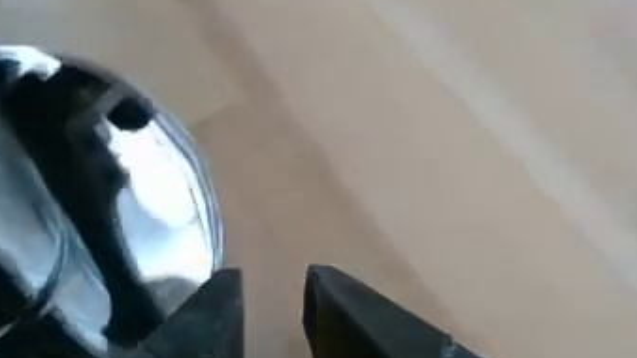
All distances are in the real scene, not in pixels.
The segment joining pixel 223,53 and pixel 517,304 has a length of 9 cm.
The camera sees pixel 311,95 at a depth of 16 cm.
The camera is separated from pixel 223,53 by 16 cm.
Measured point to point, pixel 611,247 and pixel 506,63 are 5 cm apart.
